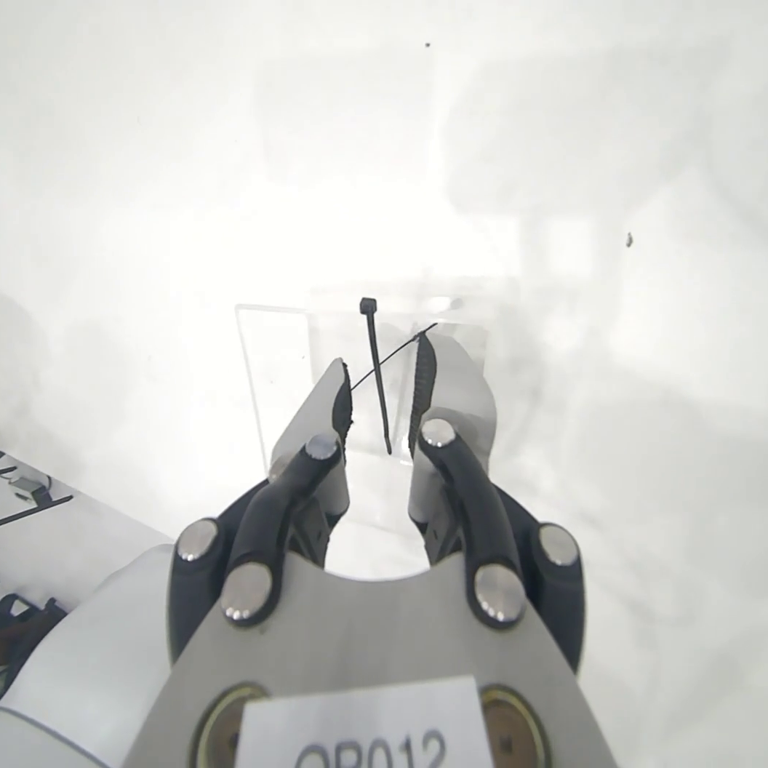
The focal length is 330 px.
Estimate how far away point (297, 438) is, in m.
0.091
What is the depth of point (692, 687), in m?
0.159
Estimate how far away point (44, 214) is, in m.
0.195
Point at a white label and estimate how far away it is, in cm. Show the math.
Pixel: (417, 724)
Edges: (242, 722), (483, 722)
Size in the image = 483 - 242 = 241 px
True size ≈ 3.3 cm
Distance from the camera = focal length × true size / size in the image = 330 × 3.3 / 241 = 4.5 cm
